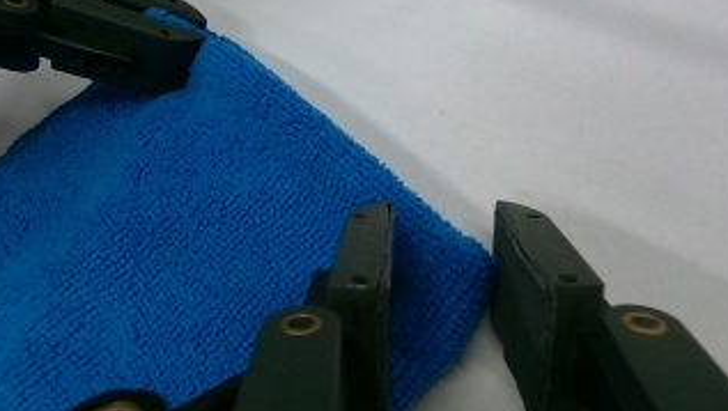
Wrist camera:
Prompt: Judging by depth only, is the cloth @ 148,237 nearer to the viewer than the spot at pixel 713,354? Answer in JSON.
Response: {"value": false}

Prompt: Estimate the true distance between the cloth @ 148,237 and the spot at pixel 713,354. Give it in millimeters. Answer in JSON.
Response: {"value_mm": 126}

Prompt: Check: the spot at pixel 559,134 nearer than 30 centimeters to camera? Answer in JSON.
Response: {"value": true}

